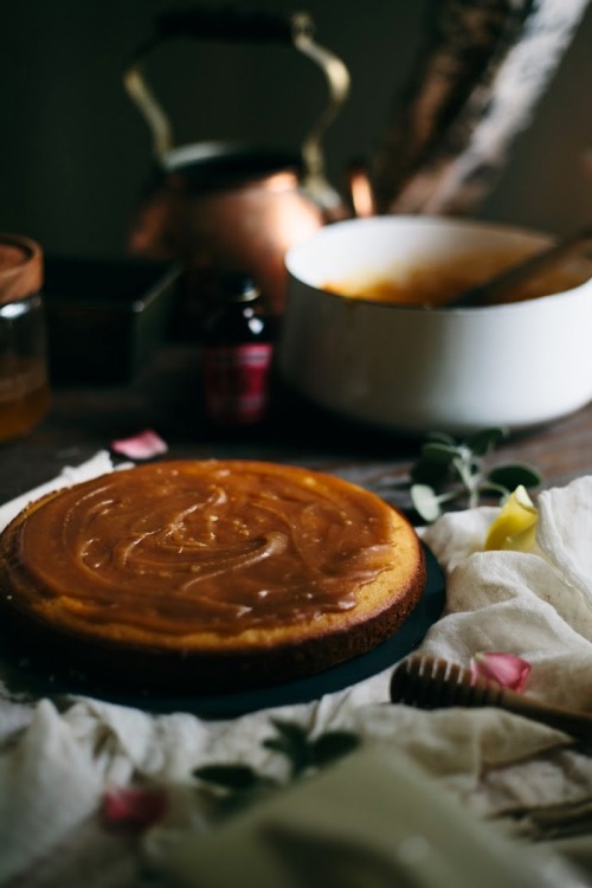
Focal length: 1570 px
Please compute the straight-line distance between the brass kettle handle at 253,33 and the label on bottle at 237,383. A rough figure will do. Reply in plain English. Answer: Close to 32 cm.
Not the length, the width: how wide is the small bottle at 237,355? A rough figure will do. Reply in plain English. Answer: roughly 5 cm
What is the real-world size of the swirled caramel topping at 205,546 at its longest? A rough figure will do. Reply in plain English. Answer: My estimate is 21 cm.
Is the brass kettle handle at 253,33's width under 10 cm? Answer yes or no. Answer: No.
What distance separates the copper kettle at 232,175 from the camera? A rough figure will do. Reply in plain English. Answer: Its depth is about 127 cm.
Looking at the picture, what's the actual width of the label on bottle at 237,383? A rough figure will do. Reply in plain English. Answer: 5 cm
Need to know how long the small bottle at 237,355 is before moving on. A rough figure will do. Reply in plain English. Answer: around 11 cm
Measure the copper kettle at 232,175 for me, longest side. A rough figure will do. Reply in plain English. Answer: It's 25 cm long.
